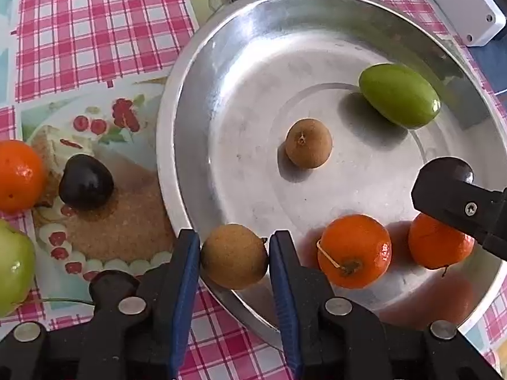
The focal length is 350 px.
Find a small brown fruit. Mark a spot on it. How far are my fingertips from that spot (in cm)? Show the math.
Where the fingertips would meet: at (229, 238), depth ~ 13.1 cm
Small brown fruit: at (234, 254), depth ~ 11.3 cm
Forward = object depth - fingertip depth = 11.3 - 13.1 = -1.8 cm
Right of the fingertips ~ 0.2 cm
Down from the fingertips ~ 0.1 cm
Distance = sqrt(forward**2 + right**2 + down**2) = sqrt((-1.8)**2 + 0.2**2 + 0.1**2) = 1.8 cm
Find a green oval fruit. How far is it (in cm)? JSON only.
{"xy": [398, 102], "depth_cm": 19.9}
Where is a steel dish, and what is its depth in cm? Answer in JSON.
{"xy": [183, 110], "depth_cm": 17.0}
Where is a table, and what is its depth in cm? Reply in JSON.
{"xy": [88, 13], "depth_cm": 21.9}
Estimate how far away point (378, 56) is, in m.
0.239
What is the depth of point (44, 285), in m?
0.149
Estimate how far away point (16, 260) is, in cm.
12.7
